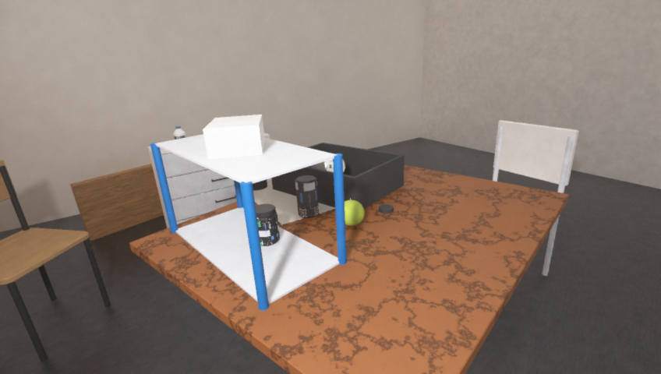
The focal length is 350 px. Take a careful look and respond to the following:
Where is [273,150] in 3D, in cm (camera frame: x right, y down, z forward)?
(-13.5, -8.6, 83.5)

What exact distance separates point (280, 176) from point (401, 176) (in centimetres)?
44.7

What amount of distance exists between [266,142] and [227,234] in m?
0.305

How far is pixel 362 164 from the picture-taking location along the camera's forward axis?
1.416 m

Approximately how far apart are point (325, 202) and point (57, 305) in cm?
186.6

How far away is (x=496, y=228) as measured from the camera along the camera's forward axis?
98.7cm

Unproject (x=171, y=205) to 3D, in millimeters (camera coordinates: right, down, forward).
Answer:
(-467, 54, 1037)

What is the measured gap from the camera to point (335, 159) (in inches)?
30.17

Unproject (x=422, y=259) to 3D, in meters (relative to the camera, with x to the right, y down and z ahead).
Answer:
(0.225, 0.177, 0.860)

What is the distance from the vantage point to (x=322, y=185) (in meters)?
1.183

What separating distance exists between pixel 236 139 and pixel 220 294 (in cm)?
34.2

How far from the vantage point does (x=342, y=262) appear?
856mm

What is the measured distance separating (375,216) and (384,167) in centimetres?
19.2

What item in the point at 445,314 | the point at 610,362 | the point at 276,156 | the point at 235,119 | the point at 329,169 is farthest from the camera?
the point at 610,362

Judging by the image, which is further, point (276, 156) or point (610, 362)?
point (610, 362)

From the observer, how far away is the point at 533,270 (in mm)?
2105

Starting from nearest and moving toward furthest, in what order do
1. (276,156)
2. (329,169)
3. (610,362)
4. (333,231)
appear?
(276,156) < (333,231) < (329,169) < (610,362)

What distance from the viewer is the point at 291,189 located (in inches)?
50.94

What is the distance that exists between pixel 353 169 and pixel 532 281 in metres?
1.338

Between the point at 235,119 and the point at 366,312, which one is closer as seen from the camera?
the point at 366,312

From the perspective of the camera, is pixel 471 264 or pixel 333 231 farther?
pixel 333 231

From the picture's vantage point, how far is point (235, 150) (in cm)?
79.0

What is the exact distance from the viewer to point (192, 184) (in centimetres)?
228.0
